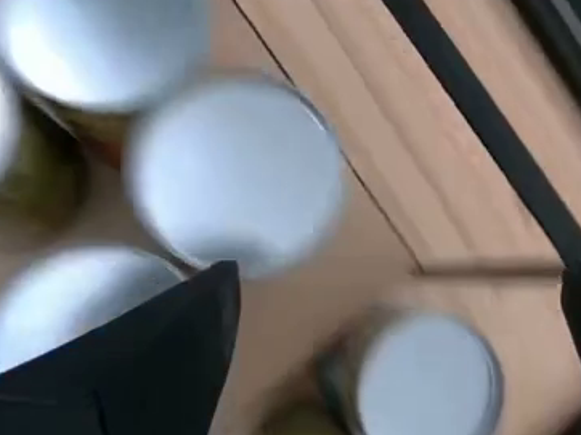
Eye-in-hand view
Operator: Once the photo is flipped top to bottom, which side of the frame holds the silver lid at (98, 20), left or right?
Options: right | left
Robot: left
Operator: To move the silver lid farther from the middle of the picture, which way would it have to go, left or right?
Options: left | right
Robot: left
